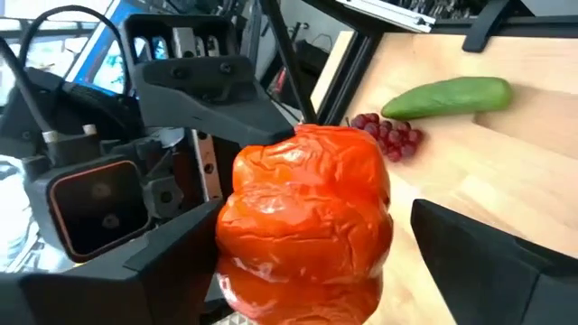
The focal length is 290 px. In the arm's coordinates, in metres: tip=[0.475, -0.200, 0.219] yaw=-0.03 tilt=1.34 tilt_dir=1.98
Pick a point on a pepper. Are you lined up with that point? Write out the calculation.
Pepper: at (307, 227)
Spot straight below the gripper: (318, 216)
Error right in the picture ≈ 0.017 m, ignoring height (the point only appears left of the landing spot because of the viewpoint)
Error up in the picture ≈ -0.017 m
Picture right, in the arm's axes = (cos(yaw), sin(yaw)) = (cos(-0.03), sin(-0.03)) = (1.000, -0.030)
Picture up, in the arm's axes = (-sin(yaw), cos(yaw)) = (0.030, 1.000)
Move = error right * picture right + error up * picture up = 0.017 * (1.000, -0.030) + (-0.017) * (0.030, 1.000) = (0.016, -0.018) m
Goal = tip + move = (0.475, -0.200) + (0.016, -0.018) = (0.491, -0.218) m
Distance to move = sqrt(0.016^2 + (-0.018)^2) = 0.024 m
Lined up (within 0.02 m)? 0.024 >= 0.02, so no
